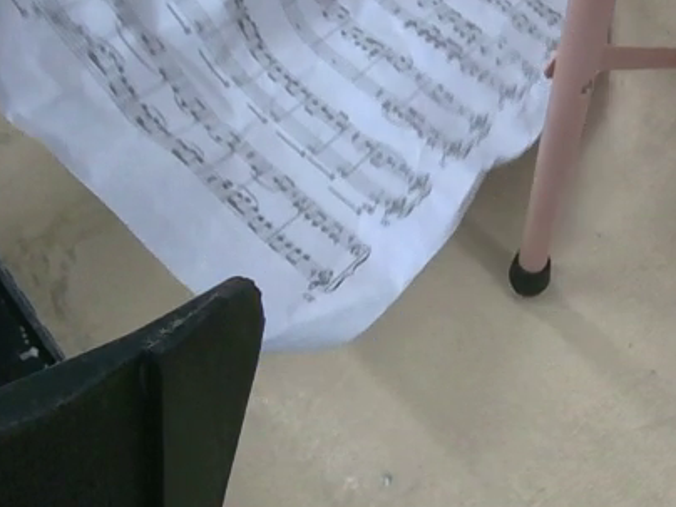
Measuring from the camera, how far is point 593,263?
0.344m

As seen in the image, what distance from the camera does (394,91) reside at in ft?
1.094

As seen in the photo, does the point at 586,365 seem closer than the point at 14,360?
Yes

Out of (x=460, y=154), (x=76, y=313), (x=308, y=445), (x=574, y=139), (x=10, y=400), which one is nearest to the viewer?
(x=10, y=400)

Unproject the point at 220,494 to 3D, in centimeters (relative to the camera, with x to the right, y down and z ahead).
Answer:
(-2.0, 4.2, 13.5)

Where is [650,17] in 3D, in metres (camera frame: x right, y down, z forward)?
(0.165, -0.126, 0.359)

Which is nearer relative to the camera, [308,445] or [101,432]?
[101,432]

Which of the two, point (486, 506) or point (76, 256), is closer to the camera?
point (486, 506)

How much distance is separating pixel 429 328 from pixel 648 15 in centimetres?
20.3

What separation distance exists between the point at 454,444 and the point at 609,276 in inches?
4.38

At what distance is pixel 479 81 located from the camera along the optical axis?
0.339m

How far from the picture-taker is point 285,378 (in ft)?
1.303

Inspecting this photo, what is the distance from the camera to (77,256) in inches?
18.47

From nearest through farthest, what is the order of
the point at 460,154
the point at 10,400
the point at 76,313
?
the point at 10,400
the point at 460,154
the point at 76,313

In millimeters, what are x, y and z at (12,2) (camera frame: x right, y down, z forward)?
(-114, -90, 281)

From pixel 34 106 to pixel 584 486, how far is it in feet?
0.903

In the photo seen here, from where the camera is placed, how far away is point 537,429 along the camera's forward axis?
13.34 inches

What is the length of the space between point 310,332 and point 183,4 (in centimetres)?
14.7

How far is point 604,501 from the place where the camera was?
0.320 meters

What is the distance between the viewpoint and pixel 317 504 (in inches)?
14.77

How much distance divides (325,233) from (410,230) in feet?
0.111

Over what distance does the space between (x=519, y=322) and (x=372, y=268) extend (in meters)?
0.108

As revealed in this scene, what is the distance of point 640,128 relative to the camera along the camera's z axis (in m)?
0.349
